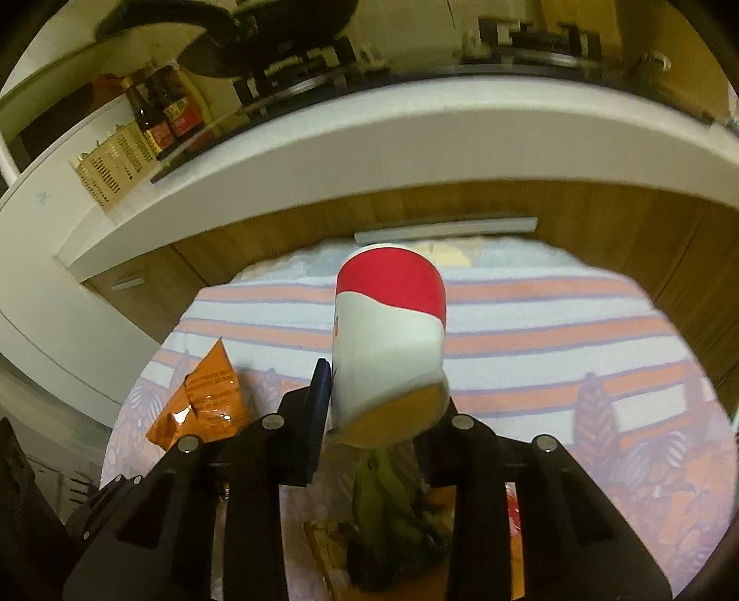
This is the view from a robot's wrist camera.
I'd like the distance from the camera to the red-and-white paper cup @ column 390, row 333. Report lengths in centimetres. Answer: 8.5 centimetres
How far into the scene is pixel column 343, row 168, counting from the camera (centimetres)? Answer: 16.8 centimetres
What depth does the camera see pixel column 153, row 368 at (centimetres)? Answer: 21.7 centimetres
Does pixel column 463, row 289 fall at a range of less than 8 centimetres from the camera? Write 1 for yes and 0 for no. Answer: 0
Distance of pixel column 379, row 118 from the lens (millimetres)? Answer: 138 millimetres
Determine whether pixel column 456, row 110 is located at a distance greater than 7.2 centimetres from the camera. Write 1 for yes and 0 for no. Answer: 1
